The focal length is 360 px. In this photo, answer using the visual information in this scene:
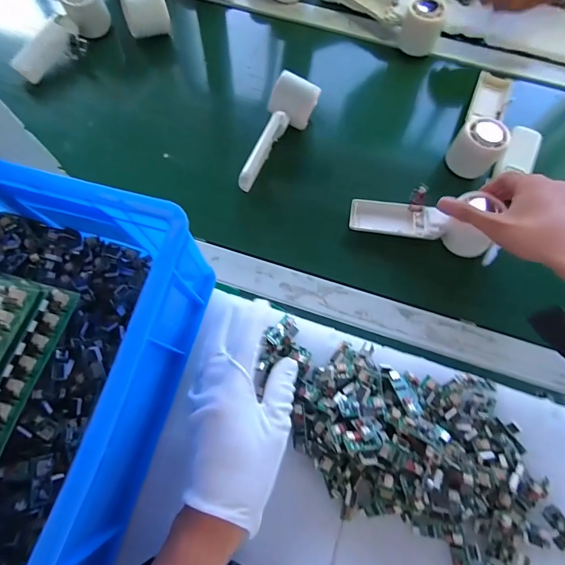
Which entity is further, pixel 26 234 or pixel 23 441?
pixel 26 234

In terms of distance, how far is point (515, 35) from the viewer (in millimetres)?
566

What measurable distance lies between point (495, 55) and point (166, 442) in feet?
2.272

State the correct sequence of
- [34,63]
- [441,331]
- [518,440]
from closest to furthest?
[518,440]
[441,331]
[34,63]

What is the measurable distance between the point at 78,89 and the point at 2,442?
0.502 metres

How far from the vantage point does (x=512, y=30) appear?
1.860 ft

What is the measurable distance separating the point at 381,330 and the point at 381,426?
0.118 m

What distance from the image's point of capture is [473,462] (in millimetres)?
318

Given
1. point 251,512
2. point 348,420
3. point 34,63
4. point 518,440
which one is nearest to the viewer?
point 251,512

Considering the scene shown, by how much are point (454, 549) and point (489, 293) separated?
25.6 centimetres

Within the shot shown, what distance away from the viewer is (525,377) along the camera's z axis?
1.283ft

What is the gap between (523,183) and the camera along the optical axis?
350mm

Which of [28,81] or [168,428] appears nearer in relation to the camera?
[168,428]

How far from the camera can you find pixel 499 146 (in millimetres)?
431

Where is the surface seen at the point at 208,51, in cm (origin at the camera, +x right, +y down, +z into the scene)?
(-13.7, -42.9, 64.4)

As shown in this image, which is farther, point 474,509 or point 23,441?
point 474,509

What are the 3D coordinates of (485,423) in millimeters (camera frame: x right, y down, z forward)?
(182, 126, 333)

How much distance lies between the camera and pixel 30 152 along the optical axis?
31.7cm

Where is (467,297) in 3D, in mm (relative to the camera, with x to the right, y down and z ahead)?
(220, 17, 435)

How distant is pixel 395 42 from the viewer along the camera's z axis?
0.549 metres

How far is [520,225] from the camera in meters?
0.328

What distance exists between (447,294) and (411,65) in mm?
381

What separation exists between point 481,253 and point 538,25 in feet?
1.461
